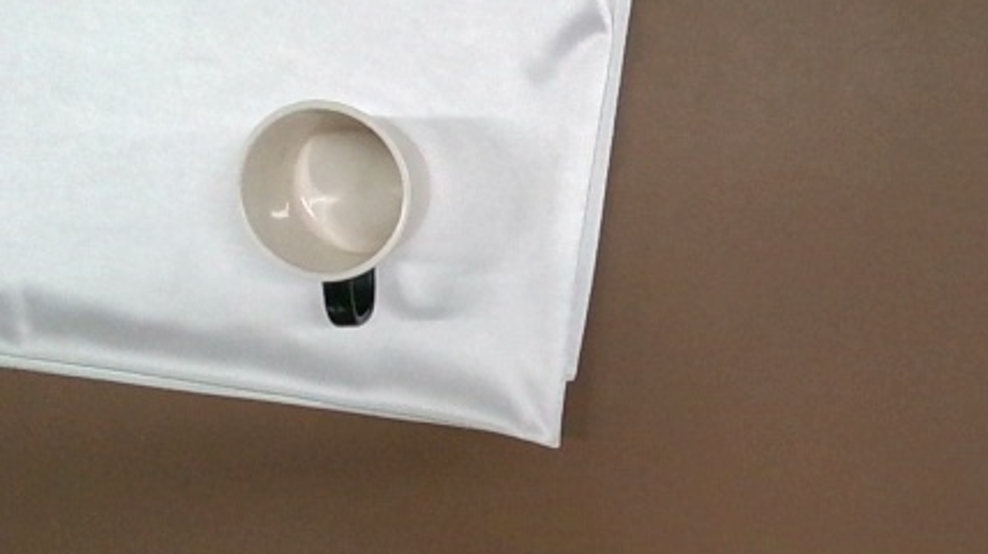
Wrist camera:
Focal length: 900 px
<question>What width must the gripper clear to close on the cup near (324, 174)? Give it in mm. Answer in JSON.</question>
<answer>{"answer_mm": 101}</answer>
